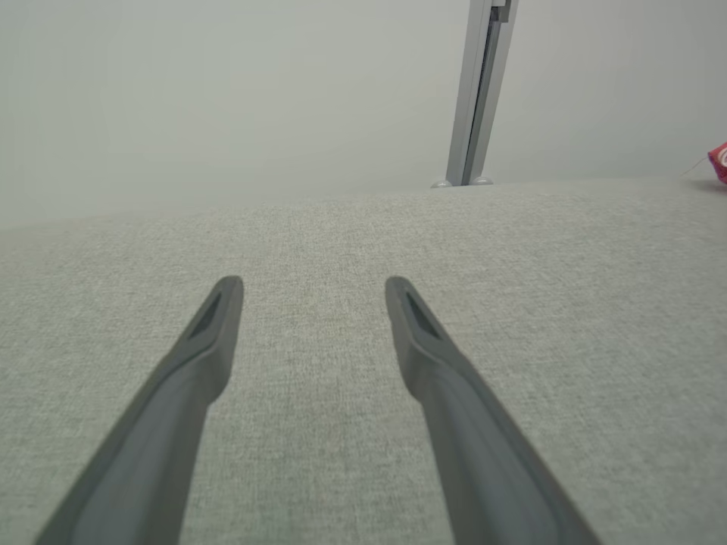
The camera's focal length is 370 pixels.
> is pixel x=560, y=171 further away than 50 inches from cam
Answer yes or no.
No.
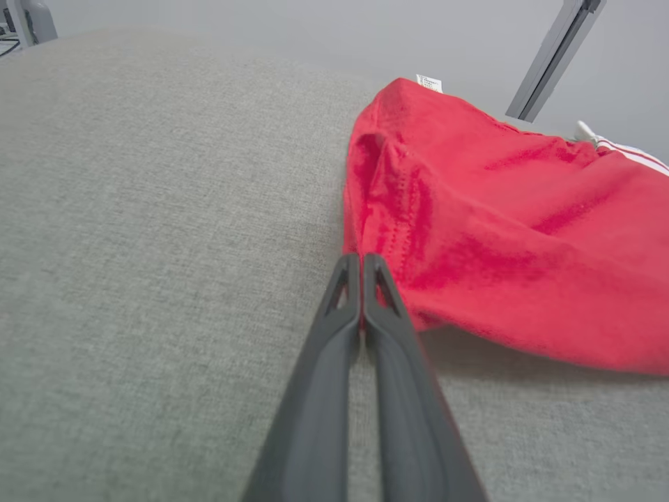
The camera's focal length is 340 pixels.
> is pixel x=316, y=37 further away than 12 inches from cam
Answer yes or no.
Yes.
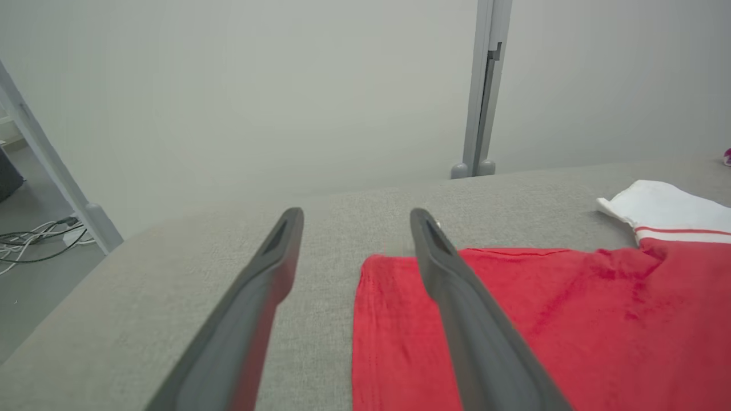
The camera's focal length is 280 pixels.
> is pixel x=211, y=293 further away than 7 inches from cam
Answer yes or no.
Yes.
